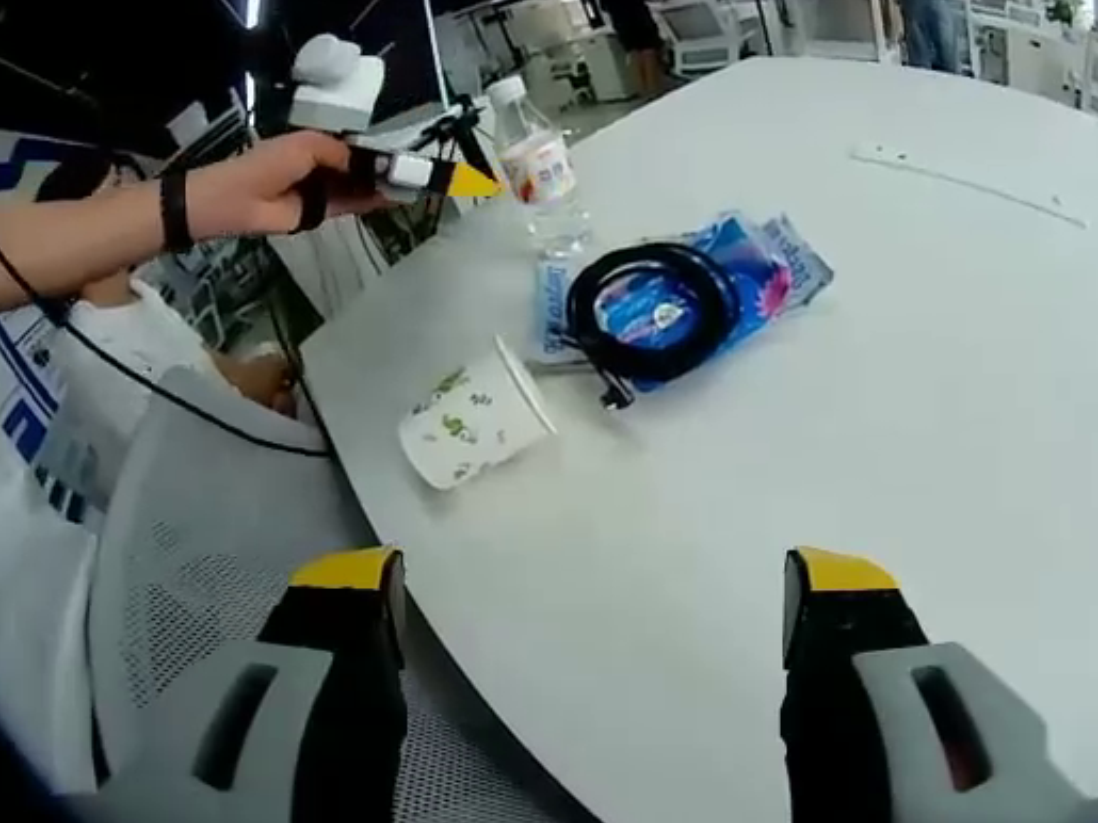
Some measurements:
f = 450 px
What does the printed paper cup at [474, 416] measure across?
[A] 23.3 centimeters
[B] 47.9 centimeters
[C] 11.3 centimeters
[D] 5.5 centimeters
[D] 5.5 centimeters
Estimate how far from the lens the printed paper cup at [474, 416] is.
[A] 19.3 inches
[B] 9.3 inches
[B] 9.3 inches
